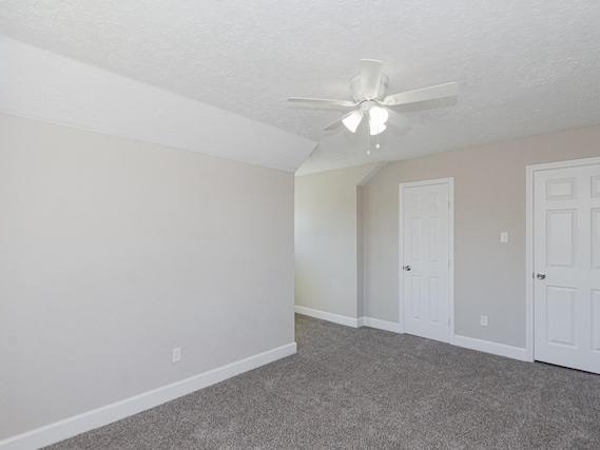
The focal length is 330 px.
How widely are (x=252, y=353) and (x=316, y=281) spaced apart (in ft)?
6.95

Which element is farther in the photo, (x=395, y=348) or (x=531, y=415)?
(x=395, y=348)

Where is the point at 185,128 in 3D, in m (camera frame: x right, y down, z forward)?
(-0.93, -0.78, 2.74)

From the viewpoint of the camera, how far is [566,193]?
3.25 metres

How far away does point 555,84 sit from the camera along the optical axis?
219 cm

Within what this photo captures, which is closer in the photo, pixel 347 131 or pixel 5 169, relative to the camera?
pixel 5 169

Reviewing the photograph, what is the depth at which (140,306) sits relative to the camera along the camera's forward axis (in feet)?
8.84

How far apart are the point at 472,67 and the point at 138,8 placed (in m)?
1.83

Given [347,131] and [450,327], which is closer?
[347,131]

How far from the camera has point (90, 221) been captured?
8.05 ft

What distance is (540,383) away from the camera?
2.96 metres

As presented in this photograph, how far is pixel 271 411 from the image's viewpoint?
2.59m

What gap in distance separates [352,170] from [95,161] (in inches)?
130

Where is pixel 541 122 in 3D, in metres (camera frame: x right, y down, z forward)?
(2.20, -0.93, 2.97)

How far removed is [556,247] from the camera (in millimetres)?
3314

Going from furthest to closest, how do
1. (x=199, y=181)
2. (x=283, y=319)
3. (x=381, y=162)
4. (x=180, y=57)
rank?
(x=381, y=162) > (x=283, y=319) > (x=199, y=181) > (x=180, y=57)

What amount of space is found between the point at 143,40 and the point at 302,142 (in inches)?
75.6

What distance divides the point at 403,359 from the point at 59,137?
3648 millimetres

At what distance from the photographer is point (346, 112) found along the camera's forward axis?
2.78 meters

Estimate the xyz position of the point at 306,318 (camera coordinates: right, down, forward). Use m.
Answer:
(0.11, 1.50, 5.33)

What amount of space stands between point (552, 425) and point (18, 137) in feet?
13.4

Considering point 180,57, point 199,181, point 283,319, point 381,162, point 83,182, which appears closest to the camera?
point 180,57

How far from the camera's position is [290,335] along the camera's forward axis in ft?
12.7
